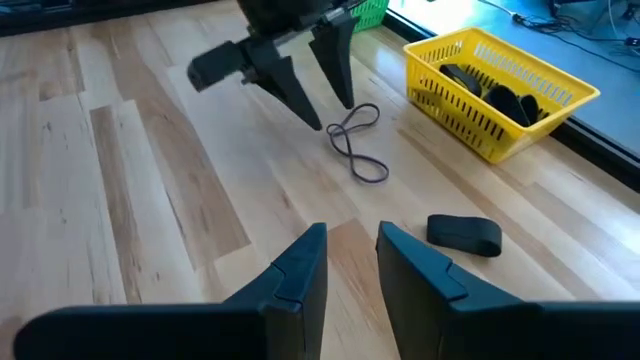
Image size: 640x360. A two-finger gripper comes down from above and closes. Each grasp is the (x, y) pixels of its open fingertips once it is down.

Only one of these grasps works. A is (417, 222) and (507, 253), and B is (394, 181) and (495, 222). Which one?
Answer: A

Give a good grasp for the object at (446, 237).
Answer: [[460, 261], [461, 215]]

